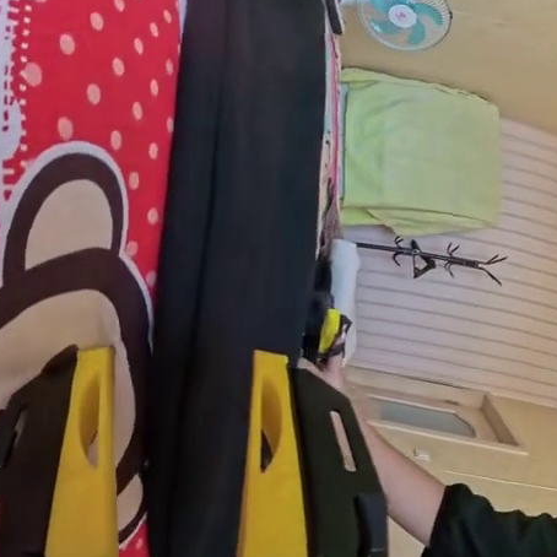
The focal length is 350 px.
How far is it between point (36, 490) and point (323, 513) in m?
0.07

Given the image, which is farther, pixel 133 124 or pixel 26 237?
pixel 133 124

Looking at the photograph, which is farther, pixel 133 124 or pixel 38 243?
pixel 133 124

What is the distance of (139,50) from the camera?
0.14m

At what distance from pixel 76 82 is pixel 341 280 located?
34.54 inches

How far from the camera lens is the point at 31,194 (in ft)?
0.32

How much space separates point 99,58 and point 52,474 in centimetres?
15.6

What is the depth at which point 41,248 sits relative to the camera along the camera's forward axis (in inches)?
4.03

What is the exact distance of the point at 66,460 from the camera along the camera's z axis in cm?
6.3

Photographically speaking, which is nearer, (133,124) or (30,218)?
(30,218)

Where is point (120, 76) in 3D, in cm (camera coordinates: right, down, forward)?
(-6.3, -9.4, 13.4)

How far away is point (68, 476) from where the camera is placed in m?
0.06

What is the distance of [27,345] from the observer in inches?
3.77

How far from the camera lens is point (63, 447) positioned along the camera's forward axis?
6.5 cm

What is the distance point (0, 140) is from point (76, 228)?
45 millimetres

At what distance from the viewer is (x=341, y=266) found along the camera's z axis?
957 millimetres

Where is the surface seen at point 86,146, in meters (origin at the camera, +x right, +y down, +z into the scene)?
(-0.071, -0.056, 0.120)
